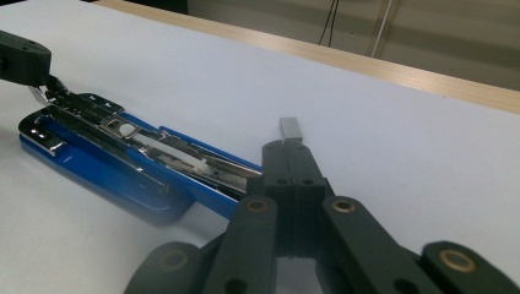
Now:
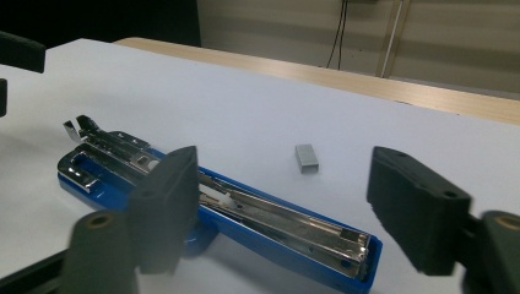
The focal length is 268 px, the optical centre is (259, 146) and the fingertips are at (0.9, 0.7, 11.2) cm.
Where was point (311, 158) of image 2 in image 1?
[295, 131]
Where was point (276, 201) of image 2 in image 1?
[255, 168]
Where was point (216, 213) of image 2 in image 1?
[191, 179]
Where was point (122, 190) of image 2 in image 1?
[92, 155]
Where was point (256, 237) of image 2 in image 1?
[232, 204]
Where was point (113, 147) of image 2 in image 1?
[83, 110]
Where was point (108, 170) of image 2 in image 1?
[75, 134]
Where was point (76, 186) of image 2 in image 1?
[39, 149]
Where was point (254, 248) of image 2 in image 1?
[230, 216]
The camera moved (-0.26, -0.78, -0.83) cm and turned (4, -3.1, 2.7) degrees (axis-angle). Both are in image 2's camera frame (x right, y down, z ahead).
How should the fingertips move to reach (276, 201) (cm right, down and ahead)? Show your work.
In image 1: (255, 168)
Lens distortion: small
Corrected for the turn = (255, 168) rotated by (-4, 3.1, -2.7) degrees = (271, 187)
Shift in y = 187 − 201 = -14 px
Pixels from centre = 187 − 146 = 41 px
Depth = (focal length × move down − pixels from centre × move ahead) / shift = (268 × (-0.78) − 41 × (-0.83)) / (-14) = (-209.04 − (-34.03)) / (-14) = -175.01 / (-14) = 12.5 cm
Right of the camera = (x − centre x) × depth / focal length = (276 − 259) × 12.5 / 268 = 0.8 cm
Down from the camera = (y − centre y) × depth / focal length = (201 − 146) × 12.5 / 268 = 2.6 cm
Offset = (right, down, depth) − fingertips = (0.8, 2.6, 12.5) − (0.9, 0.7, 11.2) = (-0.1, 1.9, 1.3) cm
Between the fingers? no
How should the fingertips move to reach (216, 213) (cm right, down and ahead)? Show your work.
In image 1: (191, 179)
Lens distortion: small
Corrected for the turn = (191, 179) rotated by (-4, 3.1, -2.7) degrees = (208, 201)
Shift in y = 201 − 213 = -12 px
Pixels from centre = 201 − 146 = 55 px
Depth = (focal length × move down − pixels from centre × move ahead) / shift = (268 × (-0.78) − 55 × (-0.83)) / (-12) = (-209.04 − (-45.65)) / (-12) = -163.39 / (-12) = 13.6 cm
Right of the camera = (x − centre x) × depth / focal length = (216 − 259) × 13.6 / 268 = -2.2 cm
Down from the camera = (y − centre y) × depth / focal length = (213 − 146) × 13.6 / 268 = 3.4 cm
Offset = (right, down, depth) − fingertips = (-2.2, 3.4, 13.6) − (0.9, 0.7, 11.2) = (-3.1, 2.7, 2.4) cm
Between the fingers? no
